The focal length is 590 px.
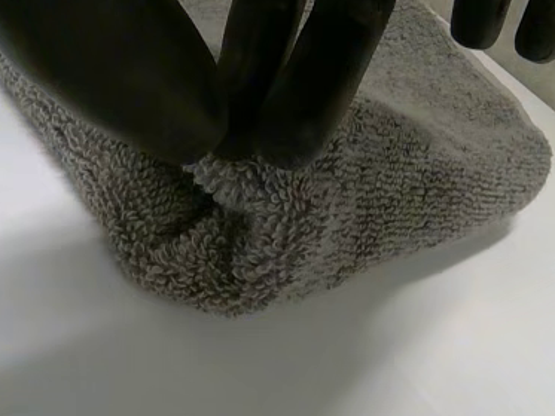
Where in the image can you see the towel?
(447,152)

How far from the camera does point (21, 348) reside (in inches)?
7.23

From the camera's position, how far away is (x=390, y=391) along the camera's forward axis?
0.23 metres

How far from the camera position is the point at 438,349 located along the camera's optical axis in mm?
260

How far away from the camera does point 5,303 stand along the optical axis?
192 millimetres

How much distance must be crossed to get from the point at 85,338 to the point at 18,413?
3.1 cm

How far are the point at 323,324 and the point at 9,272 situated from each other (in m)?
0.12

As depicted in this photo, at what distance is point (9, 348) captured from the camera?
0.598ft

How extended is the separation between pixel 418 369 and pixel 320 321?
0.05 m

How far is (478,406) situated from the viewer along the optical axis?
24.6 cm

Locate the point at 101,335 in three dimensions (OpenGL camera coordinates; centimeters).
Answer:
(-5.9, -4.3, -19.7)

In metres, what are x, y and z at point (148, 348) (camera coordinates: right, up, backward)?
(-0.044, -0.048, -0.201)

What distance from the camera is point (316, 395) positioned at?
216 mm

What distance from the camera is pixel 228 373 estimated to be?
0.679 ft
